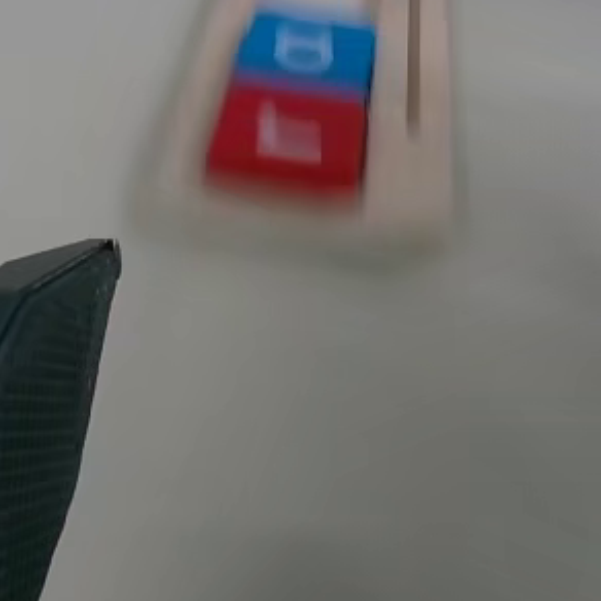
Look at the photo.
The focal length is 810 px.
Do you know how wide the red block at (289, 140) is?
Roughly 34 mm
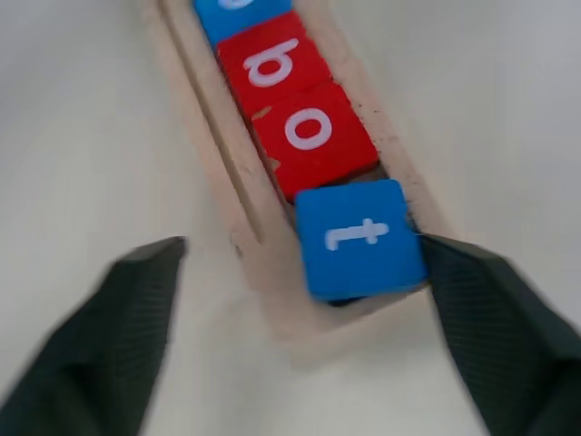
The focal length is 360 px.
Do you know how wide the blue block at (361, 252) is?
Roughly 30 mm
